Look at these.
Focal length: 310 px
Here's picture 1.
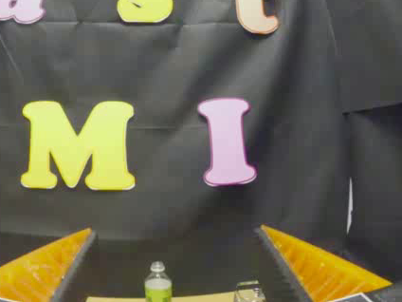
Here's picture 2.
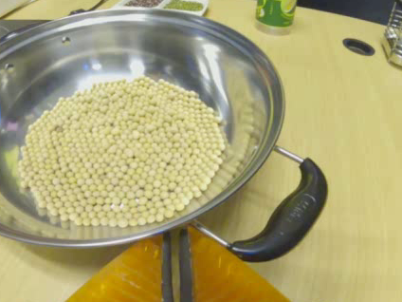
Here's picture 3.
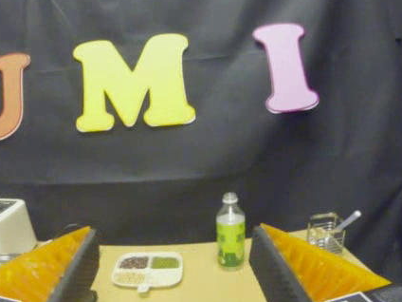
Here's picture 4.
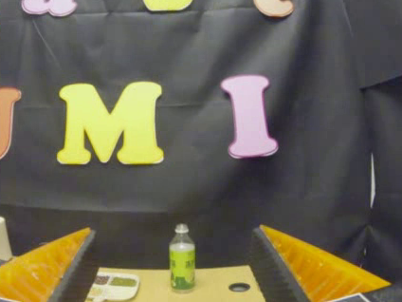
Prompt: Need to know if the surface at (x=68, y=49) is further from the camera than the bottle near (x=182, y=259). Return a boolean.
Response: True

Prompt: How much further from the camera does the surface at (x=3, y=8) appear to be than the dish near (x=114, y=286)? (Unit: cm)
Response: 20.3 cm

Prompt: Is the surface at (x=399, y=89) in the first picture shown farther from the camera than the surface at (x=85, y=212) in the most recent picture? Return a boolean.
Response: False

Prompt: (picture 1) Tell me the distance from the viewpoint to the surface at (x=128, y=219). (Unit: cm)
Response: 89.5 cm

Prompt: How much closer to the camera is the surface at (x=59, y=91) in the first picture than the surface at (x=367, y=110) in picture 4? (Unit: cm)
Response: 13.4 cm

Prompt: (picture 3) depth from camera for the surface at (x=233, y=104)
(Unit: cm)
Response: 89.3 cm

